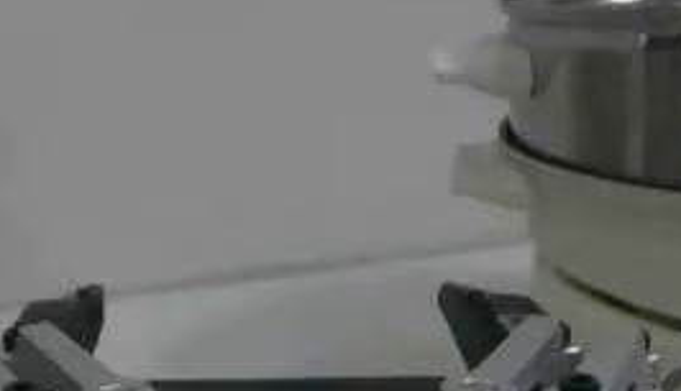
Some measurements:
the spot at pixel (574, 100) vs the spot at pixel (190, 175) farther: the spot at pixel (190, 175)
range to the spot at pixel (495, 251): 72.9 centimetres
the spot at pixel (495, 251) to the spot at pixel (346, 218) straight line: 12.6 centimetres
